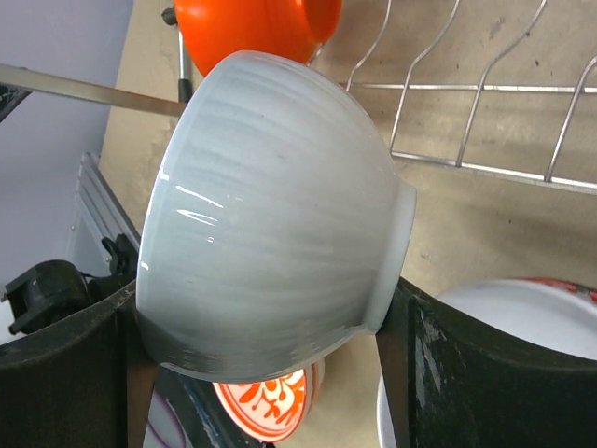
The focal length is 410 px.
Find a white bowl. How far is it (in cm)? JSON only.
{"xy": [282, 204], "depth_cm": 9.8}
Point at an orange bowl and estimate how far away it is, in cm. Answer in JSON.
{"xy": [279, 27], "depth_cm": 20.3}
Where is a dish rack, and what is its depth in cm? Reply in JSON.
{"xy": [545, 179], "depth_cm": 20.8}
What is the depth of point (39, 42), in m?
0.545
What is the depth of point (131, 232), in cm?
57.3
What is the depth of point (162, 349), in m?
0.110
